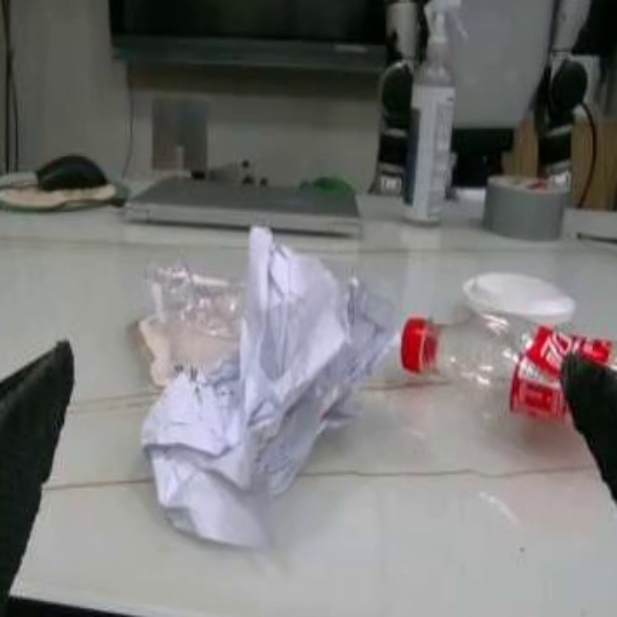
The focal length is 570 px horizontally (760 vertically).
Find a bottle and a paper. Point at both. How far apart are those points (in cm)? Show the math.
Bottle: pixel (431, 94), depth ≈ 73.0 cm
Paper: pixel (232, 430), depth ≈ 32.0 cm
Offset in the image plane ≈ 37.3 cm
Depth offset = 73.0 - 32.0 = 41.0 cm
Distance = √(offset in the image plane² + depth offset²) = √(37.3² + 41.0²) = 55.4 cm
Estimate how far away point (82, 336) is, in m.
0.461
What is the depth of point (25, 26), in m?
2.544
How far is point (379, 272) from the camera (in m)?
0.610
